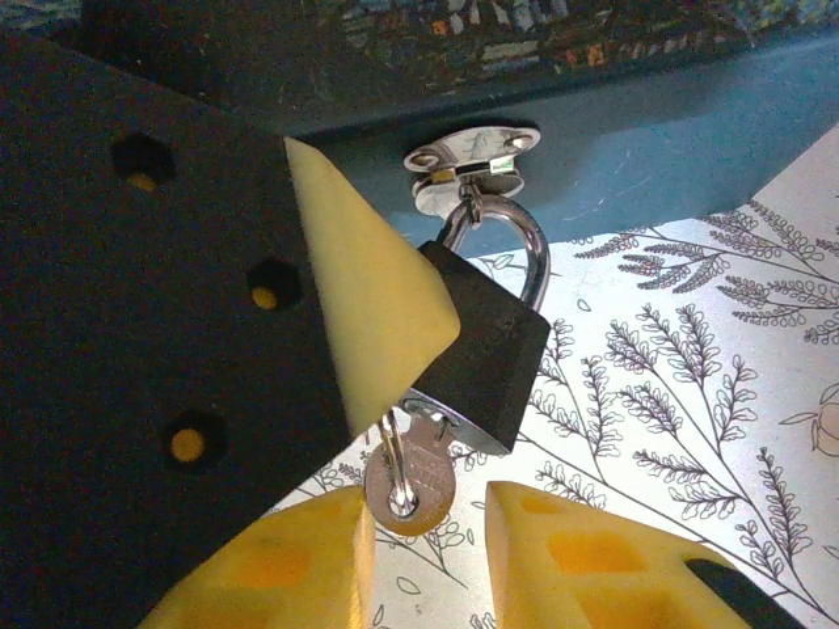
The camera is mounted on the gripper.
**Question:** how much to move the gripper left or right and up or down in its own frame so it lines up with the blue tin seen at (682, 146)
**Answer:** right 0.052m, then up 0.059m

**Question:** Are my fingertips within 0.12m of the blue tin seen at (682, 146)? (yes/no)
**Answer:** yes

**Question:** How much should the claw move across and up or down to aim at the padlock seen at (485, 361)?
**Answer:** right 0.010m, then up 0.027m

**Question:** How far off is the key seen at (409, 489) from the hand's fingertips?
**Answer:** 0.013m

